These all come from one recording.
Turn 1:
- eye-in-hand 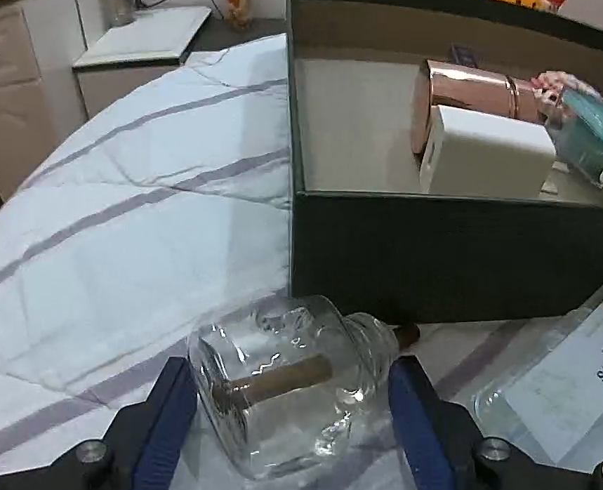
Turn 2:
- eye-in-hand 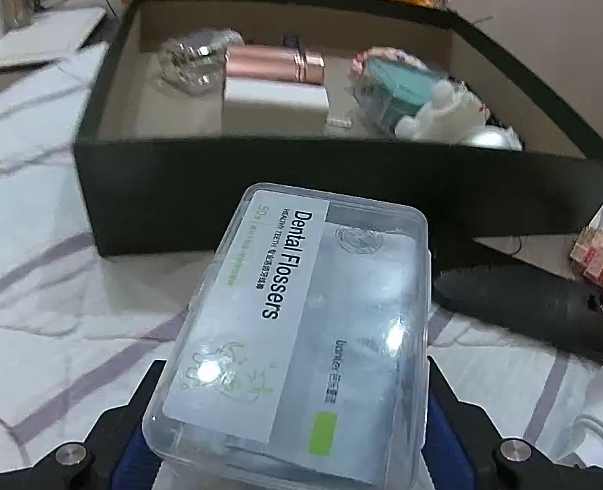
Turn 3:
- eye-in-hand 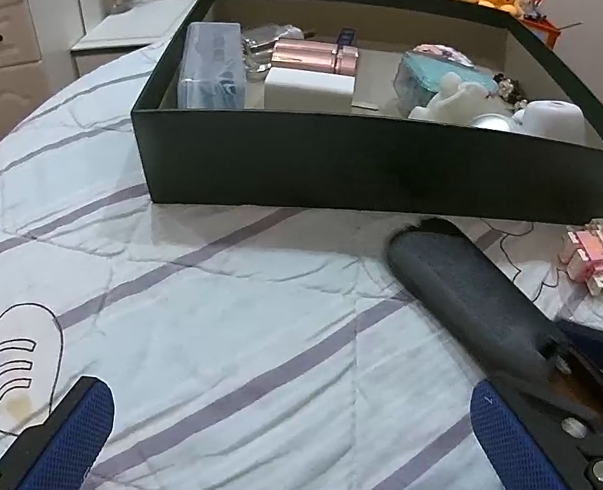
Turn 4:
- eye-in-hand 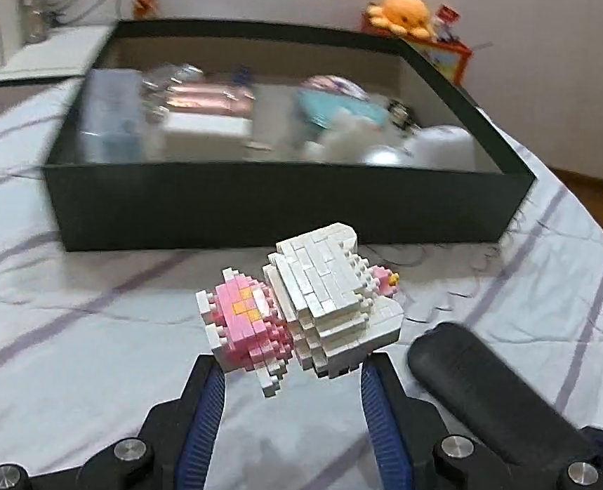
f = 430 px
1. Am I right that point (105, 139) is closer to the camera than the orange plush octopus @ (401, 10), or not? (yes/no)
Yes.
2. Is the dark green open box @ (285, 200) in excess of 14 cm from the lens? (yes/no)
Yes.
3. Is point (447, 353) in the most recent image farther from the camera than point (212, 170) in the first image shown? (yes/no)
No.
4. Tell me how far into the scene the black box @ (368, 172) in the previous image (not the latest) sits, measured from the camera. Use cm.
Approx. 20.0 cm.
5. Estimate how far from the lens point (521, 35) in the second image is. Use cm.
Approx. 140.7 cm.
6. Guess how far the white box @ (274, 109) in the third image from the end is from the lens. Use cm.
Approx. 19.3 cm.
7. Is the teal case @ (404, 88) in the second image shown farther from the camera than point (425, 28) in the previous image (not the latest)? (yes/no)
No.
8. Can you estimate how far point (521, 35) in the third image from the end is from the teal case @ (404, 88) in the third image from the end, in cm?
Approx. 160.7 cm.
